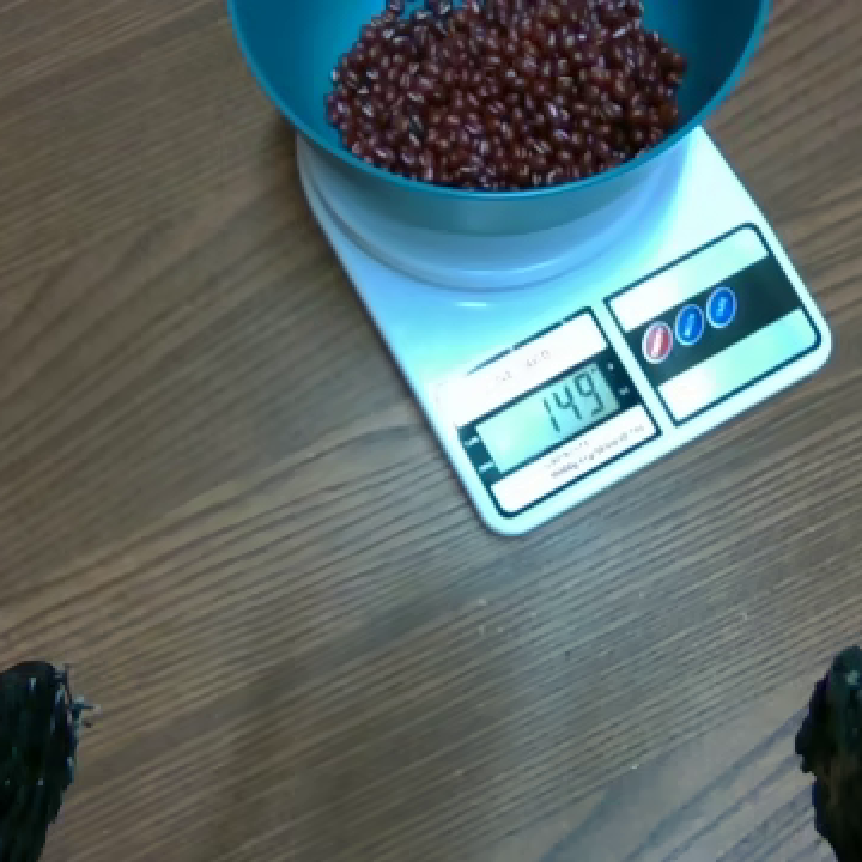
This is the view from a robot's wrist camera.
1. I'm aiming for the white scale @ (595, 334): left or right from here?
right
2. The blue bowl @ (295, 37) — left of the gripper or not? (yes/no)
yes
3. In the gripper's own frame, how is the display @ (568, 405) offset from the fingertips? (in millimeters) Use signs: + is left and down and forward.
[-44, 47, 196]
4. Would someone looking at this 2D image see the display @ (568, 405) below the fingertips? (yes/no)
no
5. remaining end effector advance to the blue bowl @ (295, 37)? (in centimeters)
22.9
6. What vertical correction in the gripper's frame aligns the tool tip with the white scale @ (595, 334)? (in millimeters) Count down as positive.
24
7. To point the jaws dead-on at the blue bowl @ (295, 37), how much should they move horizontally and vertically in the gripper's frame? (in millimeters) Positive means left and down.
[54, -77]
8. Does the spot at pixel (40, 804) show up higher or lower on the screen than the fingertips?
lower
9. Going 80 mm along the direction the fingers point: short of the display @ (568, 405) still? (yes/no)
yes
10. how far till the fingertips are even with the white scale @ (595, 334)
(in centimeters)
21.1
